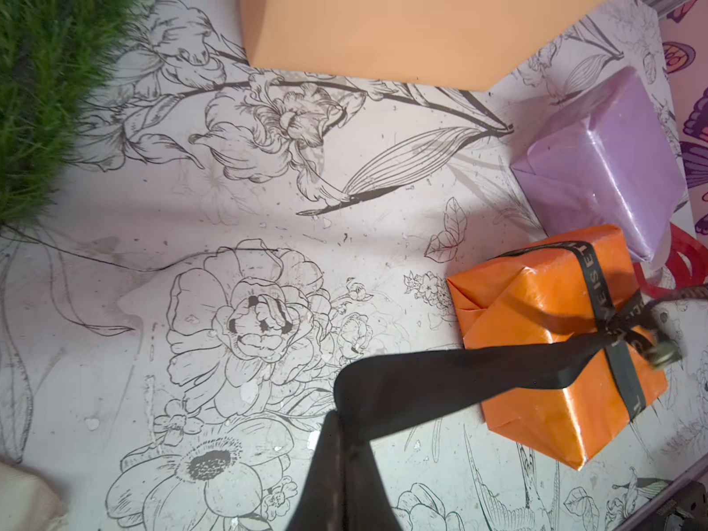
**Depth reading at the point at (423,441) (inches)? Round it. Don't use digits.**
ten inches

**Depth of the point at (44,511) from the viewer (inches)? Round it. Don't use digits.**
six inches

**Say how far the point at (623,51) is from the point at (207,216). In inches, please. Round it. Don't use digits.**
twenty-seven inches

